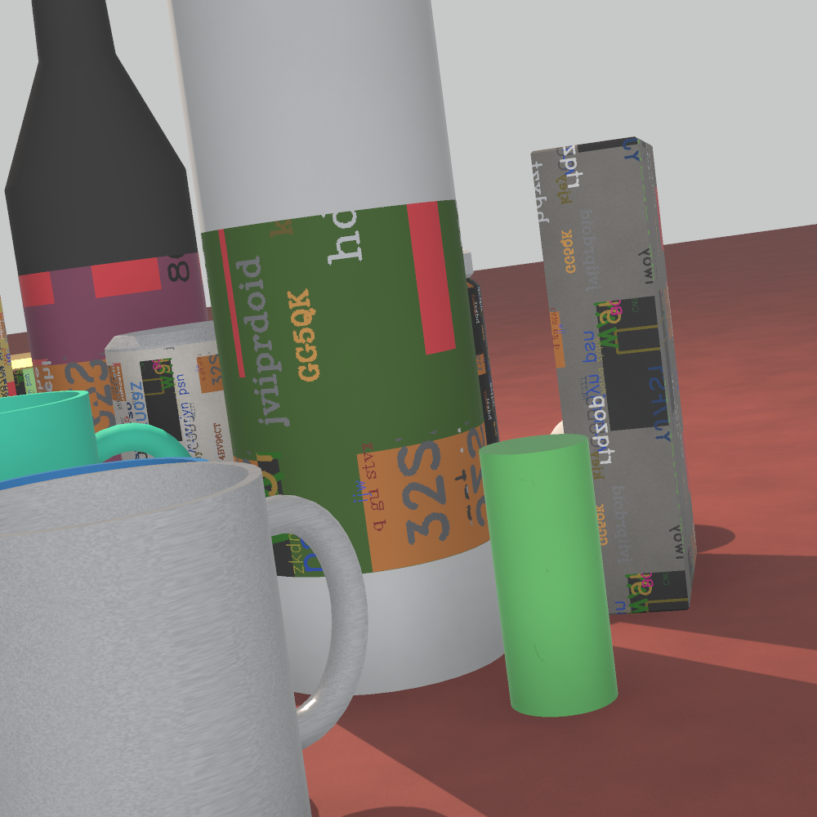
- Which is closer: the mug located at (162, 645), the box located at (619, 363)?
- The mug
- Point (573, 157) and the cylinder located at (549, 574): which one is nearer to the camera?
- The cylinder located at (549, 574)
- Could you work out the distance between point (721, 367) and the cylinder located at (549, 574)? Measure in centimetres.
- About 85.8 cm
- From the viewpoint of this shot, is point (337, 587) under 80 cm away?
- Yes
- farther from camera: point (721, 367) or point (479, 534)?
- Point (721, 367)
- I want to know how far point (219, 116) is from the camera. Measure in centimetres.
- About 45.6 cm
